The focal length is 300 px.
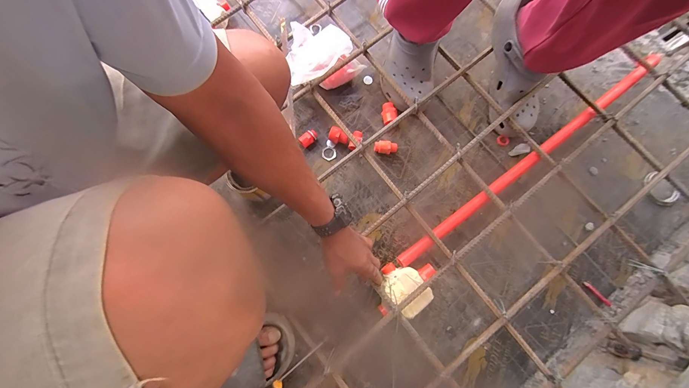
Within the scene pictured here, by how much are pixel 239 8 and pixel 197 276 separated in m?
0.725

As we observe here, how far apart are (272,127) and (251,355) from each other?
37.9cm

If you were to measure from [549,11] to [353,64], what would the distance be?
38.6cm

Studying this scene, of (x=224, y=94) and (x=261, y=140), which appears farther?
(x=261, y=140)

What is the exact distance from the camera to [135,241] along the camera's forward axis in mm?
157

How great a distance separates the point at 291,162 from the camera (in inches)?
14.76

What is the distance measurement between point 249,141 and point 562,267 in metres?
0.605

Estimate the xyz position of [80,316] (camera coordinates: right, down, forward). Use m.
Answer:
(-0.127, 0.059, 0.143)

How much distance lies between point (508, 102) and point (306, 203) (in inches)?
21.22

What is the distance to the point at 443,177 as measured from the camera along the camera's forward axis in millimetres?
682

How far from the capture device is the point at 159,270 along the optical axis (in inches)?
6.17

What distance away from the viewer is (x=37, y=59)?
0.663 feet

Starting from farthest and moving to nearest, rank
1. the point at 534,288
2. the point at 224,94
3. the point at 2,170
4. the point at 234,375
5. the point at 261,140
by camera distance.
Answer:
the point at 534,288
the point at 234,375
the point at 261,140
the point at 224,94
the point at 2,170

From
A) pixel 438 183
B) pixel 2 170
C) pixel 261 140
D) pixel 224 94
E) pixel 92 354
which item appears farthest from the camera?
pixel 438 183

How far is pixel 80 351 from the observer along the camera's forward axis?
0.145 meters

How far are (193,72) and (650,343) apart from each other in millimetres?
864

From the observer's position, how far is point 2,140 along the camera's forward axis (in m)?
0.205

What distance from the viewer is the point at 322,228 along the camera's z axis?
46.8cm

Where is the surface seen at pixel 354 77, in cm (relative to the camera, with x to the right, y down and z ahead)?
(2.5, -28.7, 73.2)

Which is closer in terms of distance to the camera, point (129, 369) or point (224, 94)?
point (129, 369)

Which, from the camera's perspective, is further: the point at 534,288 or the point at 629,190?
the point at 629,190

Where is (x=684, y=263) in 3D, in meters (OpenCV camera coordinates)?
(0.715, 0.146, 0.622)

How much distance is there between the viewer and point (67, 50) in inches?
8.36
